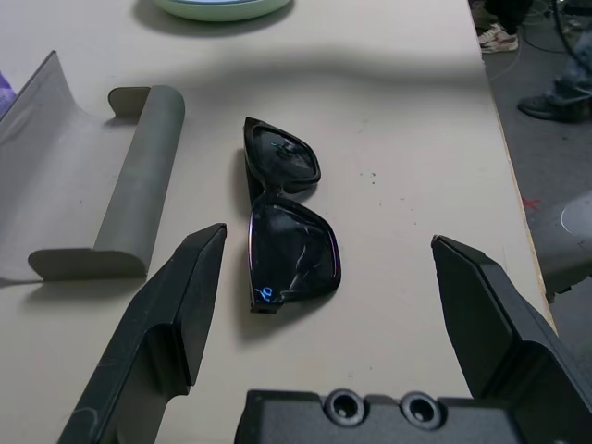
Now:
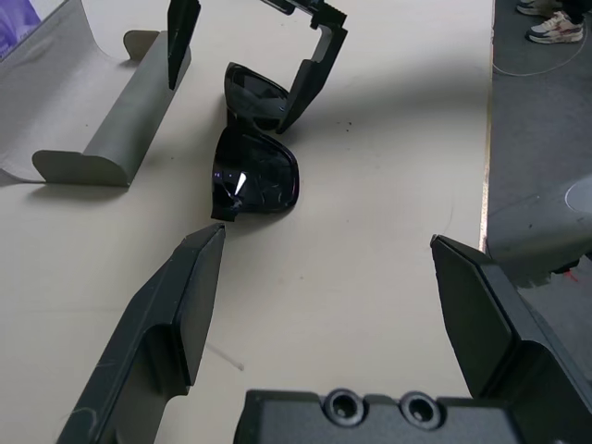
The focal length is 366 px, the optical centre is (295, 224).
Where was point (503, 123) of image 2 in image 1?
hidden
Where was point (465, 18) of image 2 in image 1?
[454, 49]
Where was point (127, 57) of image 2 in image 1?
[112, 115]
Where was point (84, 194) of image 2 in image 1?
[94, 291]
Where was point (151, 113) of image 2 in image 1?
[157, 184]
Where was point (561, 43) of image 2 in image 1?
[500, 52]
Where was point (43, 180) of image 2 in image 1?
[40, 279]
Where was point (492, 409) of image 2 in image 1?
on the gripper
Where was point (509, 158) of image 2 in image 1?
hidden
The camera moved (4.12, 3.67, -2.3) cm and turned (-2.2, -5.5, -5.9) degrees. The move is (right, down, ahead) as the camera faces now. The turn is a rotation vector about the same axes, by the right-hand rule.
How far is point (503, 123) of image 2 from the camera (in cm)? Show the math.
In image 1: hidden, so can't triangulate
Estimated depth ≈ 138.4 cm
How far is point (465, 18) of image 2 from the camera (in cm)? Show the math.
In image 1: (454, 49)
Lens distortion: small
With the camera's turn undone = (454, 49) rotated by (2.2, 5.5, 5.9) degrees = (521, 42)
Disparity in x = 521 - 465 = 56 px
Pixels from centre = 521 - 295 = 226 px
Depth = (focal length * move right - pixels from centre * move ahead) / disparity = (366 * 4.12 - 226 * (-2.3)) / 56 = (1507.92 - (-519.8)) / 56 = 2027.72 / 56 = 36.2 cm
